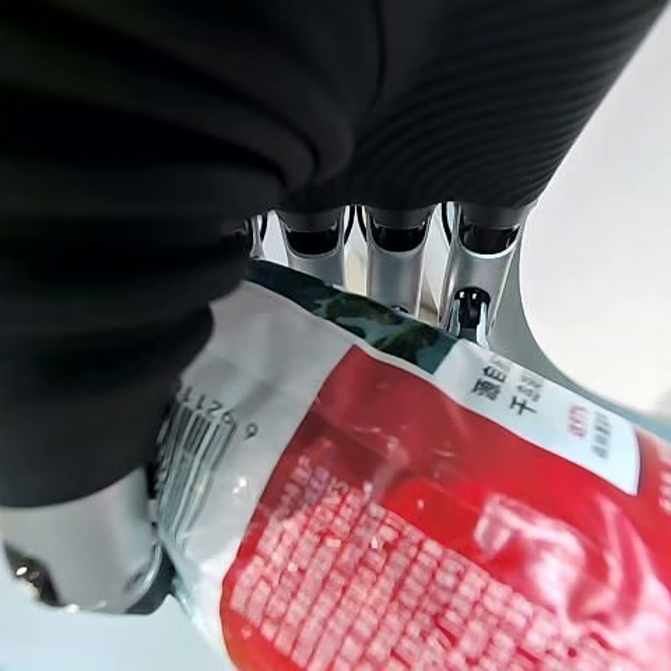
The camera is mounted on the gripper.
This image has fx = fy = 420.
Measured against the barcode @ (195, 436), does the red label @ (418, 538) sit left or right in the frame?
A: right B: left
A
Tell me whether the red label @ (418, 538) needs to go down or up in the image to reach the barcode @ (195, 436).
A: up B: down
A
